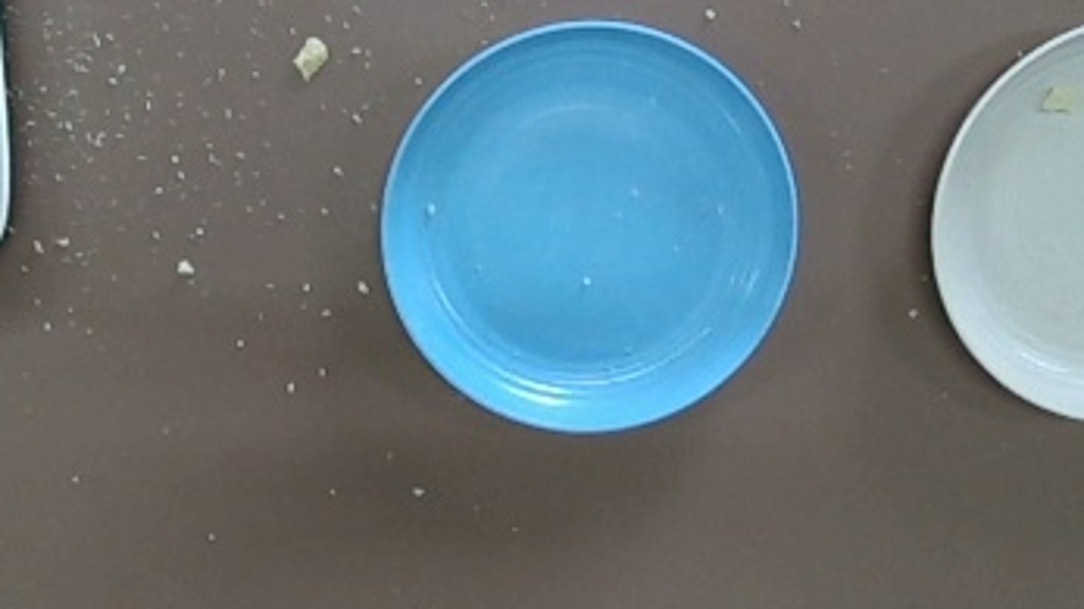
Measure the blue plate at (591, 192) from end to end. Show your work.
Real size ≈ 19.4 cm
Opposite edges: (382, 227), (795, 227)
Apparent size = 795 − 382 = 413 px
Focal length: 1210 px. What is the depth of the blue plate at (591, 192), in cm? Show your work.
Depth = focal length × real size ÷ apparent size = 1210 × 19.4 ÷ 413 = 56.8 cm
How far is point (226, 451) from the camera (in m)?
0.613
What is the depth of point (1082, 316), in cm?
58.9
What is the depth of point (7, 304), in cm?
60.3
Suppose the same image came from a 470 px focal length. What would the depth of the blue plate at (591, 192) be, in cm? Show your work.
Depth = focal length × real size ÷ apparent size = 470 × 19.4 ÷ 413 = 22.1 cm
